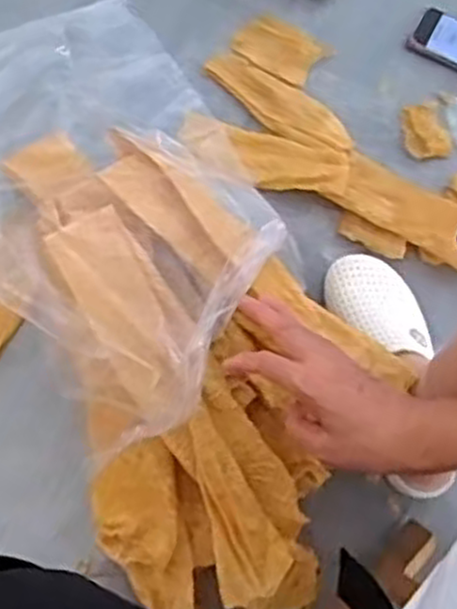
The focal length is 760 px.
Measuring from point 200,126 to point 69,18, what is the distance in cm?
22.5

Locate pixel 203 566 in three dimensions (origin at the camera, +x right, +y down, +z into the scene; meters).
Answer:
(-0.024, 0.228, 0.708)

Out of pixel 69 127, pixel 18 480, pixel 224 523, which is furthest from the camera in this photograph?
pixel 69 127

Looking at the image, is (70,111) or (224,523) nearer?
(224,523)

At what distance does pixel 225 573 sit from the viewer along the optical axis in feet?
2.124

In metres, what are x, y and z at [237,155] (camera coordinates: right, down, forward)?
(0.011, -0.175, 0.875)

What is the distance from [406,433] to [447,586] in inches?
3.79

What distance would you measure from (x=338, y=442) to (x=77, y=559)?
1.024 ft

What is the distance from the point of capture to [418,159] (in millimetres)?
922

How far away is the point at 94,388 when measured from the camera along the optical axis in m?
0.652

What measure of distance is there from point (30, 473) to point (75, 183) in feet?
0.933

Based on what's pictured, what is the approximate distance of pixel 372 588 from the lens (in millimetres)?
507

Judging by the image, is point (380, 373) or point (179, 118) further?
point (179, 118)

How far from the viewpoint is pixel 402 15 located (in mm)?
1057

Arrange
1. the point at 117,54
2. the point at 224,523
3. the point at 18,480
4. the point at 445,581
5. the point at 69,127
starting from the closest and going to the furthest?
the point at 445,581 → the point at 224,523 → the point at 18,480 → the point at 69,127 → the point at 117,54

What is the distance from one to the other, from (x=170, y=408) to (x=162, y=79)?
479mm

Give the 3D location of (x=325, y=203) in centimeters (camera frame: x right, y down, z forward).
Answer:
(10.9, -11.6, 86.1)

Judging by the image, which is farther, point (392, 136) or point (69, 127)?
point (392, 136)

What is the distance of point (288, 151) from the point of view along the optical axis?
2.878ft

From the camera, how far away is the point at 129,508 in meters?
0.680

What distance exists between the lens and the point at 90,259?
67.6 centimetres

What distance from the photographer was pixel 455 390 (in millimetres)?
694

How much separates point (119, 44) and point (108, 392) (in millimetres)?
489
